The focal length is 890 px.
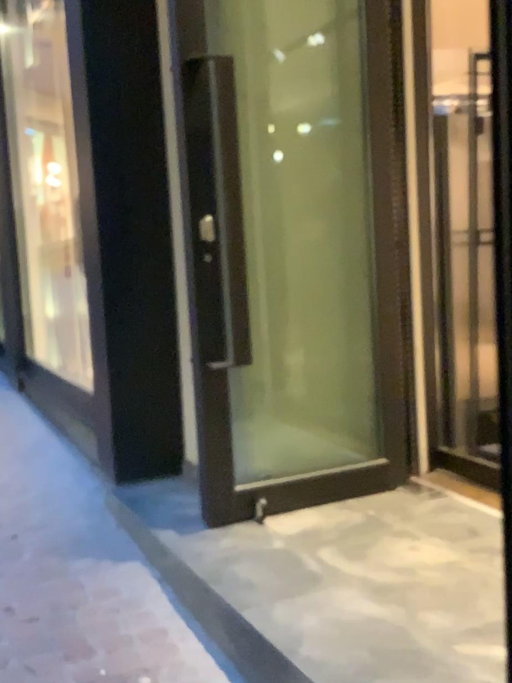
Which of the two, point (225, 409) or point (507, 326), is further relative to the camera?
point (225, 409)

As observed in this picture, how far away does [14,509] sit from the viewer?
11.7 feet

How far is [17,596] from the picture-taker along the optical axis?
2.84 m

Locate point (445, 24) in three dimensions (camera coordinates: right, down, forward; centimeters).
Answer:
(69, -116, 322)

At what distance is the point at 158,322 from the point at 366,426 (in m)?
0.92

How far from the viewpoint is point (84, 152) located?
342 centimetres

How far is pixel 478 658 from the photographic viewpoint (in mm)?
1995

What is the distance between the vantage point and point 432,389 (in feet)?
10.1

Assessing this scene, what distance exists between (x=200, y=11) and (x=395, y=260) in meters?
1.12

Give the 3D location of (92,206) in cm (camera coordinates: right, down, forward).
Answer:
(-63, -52, 345)

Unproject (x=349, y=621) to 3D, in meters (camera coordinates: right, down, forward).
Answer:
(0.23, 0.70, 2.25)

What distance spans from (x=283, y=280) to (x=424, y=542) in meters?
1.04

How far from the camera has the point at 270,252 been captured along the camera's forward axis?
3.19m

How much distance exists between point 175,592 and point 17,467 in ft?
4.97

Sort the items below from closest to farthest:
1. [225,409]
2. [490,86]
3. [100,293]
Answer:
1. [490,86]
2. [225,409]
3. [100,293]

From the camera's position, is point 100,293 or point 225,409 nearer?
point 225,409

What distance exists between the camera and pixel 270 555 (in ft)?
8.94

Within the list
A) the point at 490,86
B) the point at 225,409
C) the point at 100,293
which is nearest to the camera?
the point at 490,86

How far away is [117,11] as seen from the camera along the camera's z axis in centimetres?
335

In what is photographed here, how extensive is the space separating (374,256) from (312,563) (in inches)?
48.3

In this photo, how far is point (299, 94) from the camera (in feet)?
10.4

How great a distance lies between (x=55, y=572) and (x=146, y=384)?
872 mm
